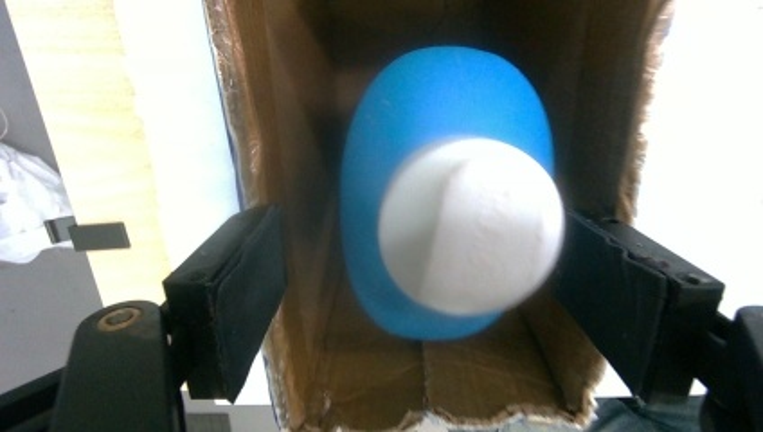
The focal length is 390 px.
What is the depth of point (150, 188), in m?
0.292
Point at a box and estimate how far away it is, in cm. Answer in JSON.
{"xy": [359, 380], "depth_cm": 14.3}
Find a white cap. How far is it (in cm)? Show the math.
Position in the image: (472, 215)
Opposite edges: (378, 226), (562, 226)
Span in pixels = 562 - 378 = 184 px
True span ≈ 3.1 cm
Distance = focal length · true span / span in pixels = 390 · 3.1 / 184 = 6.6 cm
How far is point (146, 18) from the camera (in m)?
0.246
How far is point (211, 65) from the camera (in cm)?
25.2
